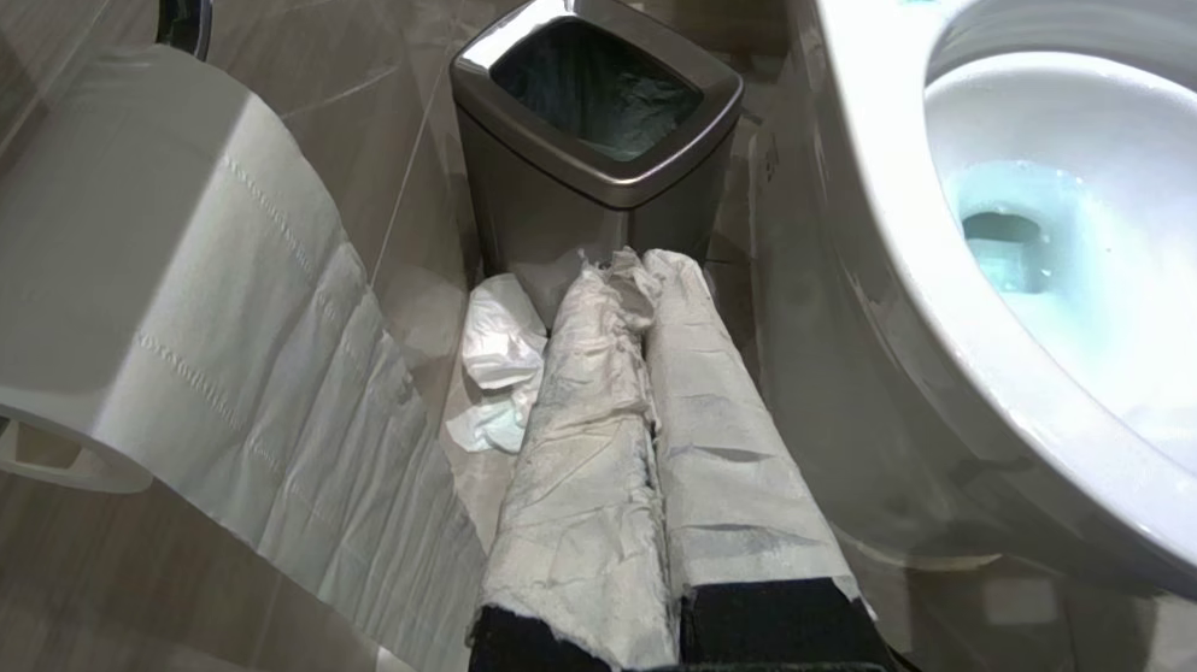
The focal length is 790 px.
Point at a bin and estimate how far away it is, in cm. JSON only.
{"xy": [596, 102], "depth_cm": 79.1}
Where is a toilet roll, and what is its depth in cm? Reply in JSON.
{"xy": [146, 317], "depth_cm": 19.3}
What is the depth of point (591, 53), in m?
0.761
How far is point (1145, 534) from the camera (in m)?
0.352
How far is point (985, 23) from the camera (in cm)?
56.5
